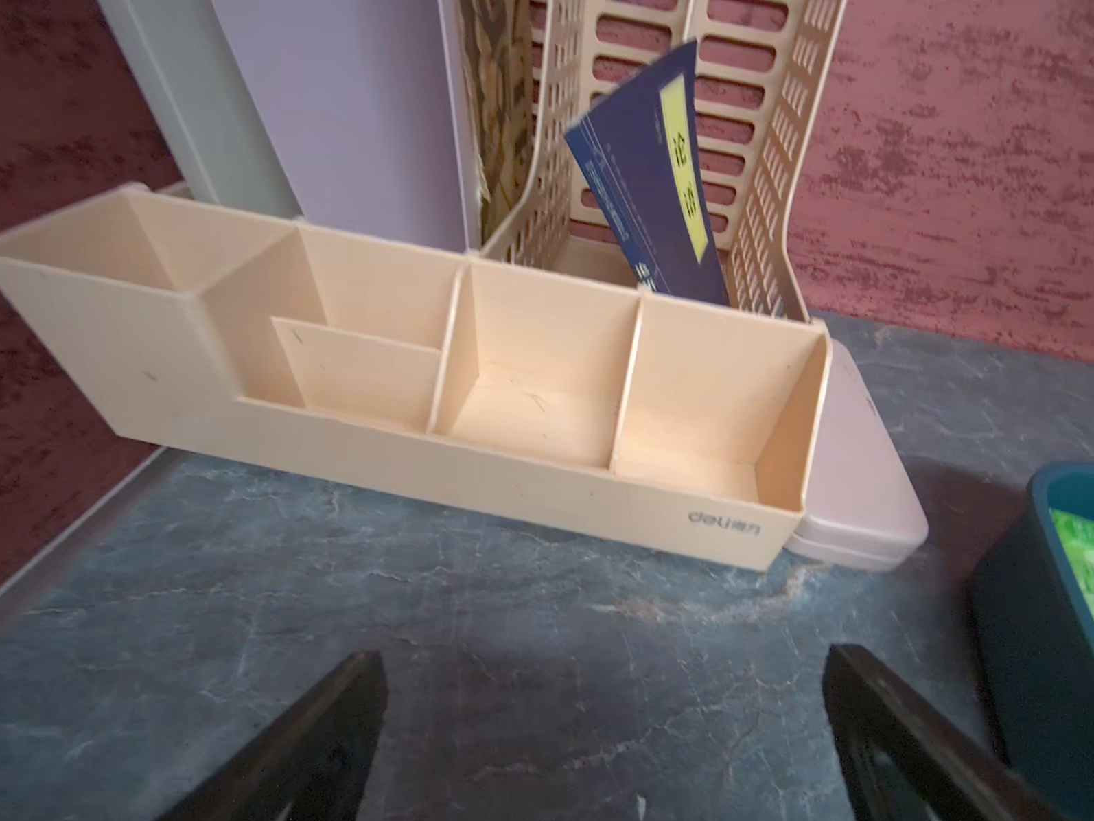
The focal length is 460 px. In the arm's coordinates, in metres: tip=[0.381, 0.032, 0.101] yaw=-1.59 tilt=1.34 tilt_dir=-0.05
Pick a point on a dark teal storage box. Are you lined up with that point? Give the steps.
Dark teal storage box: at (1079, 745)
Where the gripper would land if lowered straight down: (567, 795)
Gap right in the image: about 0.157 m
Gap up in the image: about 0.006 m
Image right, in the arm's axes = (cos(yaw), sin(yaw)) = (cos(-1.59), sin(-1.59)) = (-0.019, -1.000)
Image up, in the arm's axes = (-sin(yaw), cos(yaw)) = (1.000, -0.019)
Move = gap right * image right + gap up * image up = 0.157 * (-0.019, -1.000) + 0.006 * (1.000, -0.019) = (0.003, -0.157) m
New position = tip + move = (0.381, 0.032) + (0.003, -0.157) = (0.384, -0.125) m
Distance to move = sqrt(0.003^2 + (-0.157)^2) = 0.157 m
Lined up (within 0.02 m)? 0.157 >= 0.02, so no
